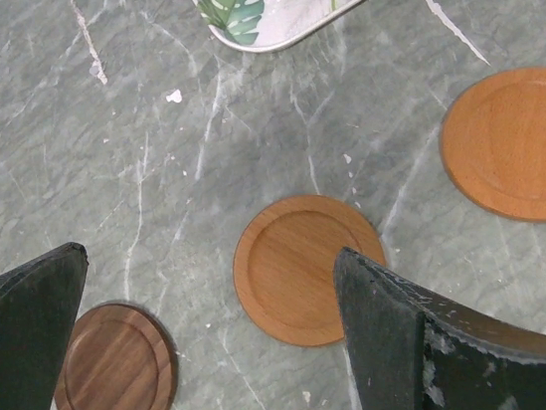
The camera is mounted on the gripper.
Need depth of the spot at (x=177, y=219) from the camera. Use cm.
29.1 centimetres

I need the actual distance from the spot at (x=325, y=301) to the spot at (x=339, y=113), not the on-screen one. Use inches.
4.7 inches

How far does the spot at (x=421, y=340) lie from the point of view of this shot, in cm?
8.7 centimetres

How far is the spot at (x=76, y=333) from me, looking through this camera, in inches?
10.9 inches

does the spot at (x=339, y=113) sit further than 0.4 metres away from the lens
No

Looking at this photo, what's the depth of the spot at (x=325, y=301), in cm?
25.3 centimetres

